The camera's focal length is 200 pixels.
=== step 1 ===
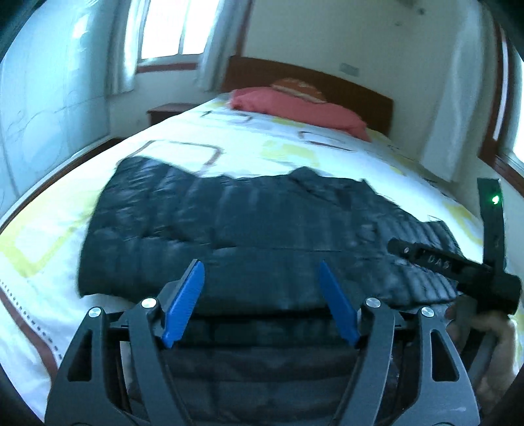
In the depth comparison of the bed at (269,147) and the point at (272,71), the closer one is the bed at (269,147).
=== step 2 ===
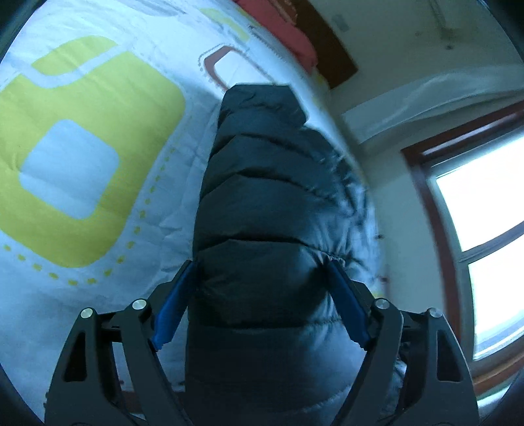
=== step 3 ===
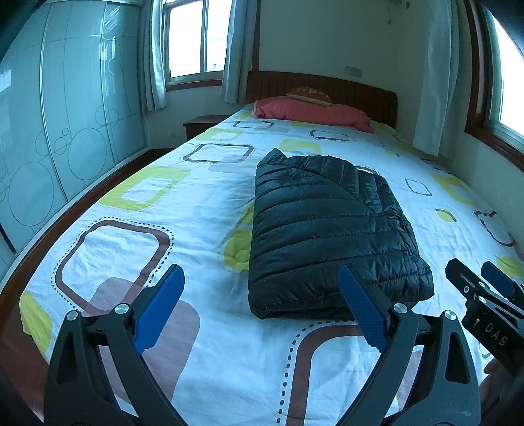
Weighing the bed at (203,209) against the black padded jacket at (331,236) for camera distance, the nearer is the black padded jacket.
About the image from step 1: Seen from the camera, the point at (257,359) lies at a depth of 0.131 m.
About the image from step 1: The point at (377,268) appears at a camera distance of 0.225 m.
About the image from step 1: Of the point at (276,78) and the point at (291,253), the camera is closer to the point at (291,253).
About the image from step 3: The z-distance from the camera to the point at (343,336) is 0.203 m.
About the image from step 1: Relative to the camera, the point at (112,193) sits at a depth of 0.242 m.
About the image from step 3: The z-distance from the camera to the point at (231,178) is 0.526 m.
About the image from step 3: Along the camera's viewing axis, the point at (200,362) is 0.176 m out.
